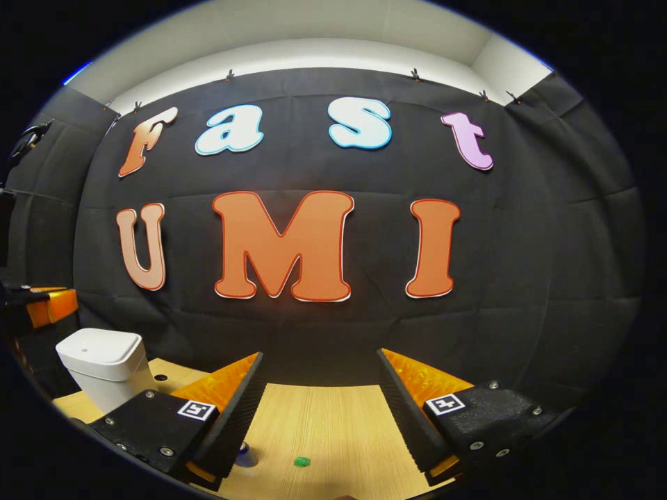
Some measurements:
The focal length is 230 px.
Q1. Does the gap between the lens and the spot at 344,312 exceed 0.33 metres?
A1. Yes.

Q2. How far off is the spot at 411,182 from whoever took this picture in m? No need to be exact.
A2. The spot at 411,182 lies at roughly 0.53 metres from the camera.

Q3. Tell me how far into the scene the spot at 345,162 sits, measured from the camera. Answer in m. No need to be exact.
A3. The distance from the camera to the spot at 345,162 comes out to 0.53 metres.

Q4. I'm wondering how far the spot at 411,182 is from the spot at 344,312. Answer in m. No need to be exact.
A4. The vector from the spot at 344,312 to the spot at 411,182 has a length of 0.42 metres.

